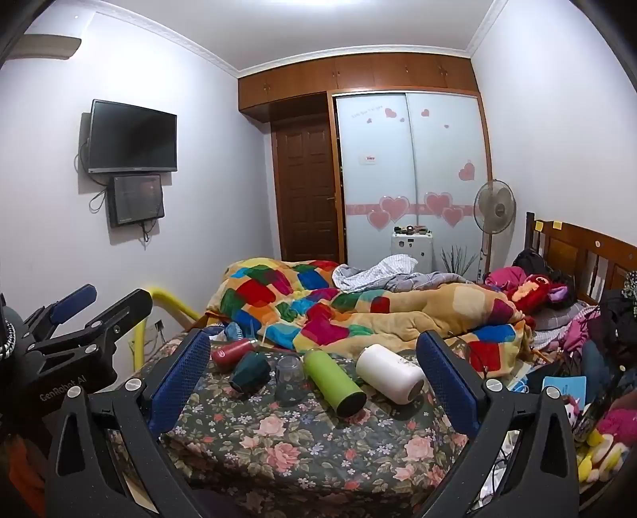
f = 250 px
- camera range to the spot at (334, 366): 18.4 inches
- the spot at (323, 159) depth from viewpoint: 107.7 inches
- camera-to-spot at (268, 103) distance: 84.5 inches
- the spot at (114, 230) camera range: 41.6 inches
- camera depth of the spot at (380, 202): 85.1 inches
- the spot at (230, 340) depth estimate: 33.4 inches
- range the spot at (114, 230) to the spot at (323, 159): 92.1 inches
